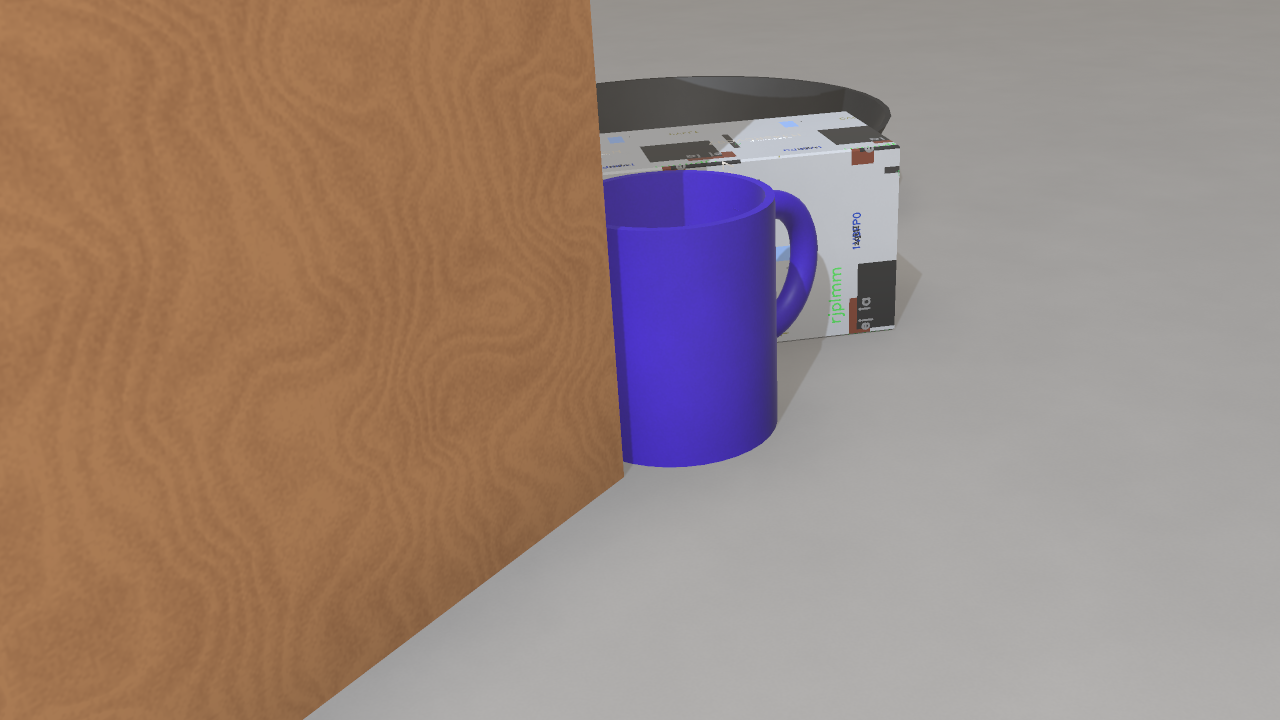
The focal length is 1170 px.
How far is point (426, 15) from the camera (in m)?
0.263
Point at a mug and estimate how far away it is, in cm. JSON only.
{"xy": [700, 310], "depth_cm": 35.1}
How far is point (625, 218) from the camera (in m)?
0.402
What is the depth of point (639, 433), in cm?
36.9
